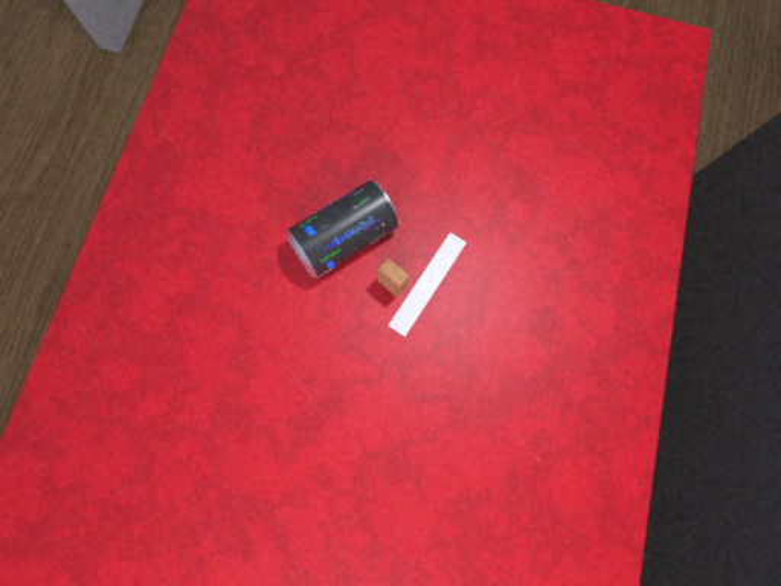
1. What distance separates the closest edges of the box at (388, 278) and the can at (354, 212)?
Approximately 1.2 in
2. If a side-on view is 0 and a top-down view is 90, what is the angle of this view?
Approximately 77 degrees
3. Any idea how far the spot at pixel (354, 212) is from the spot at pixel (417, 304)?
Approximately 5.3 in
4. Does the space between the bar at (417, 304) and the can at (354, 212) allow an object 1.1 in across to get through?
Yes
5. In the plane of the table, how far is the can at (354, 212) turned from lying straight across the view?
Approximately 34 degrees
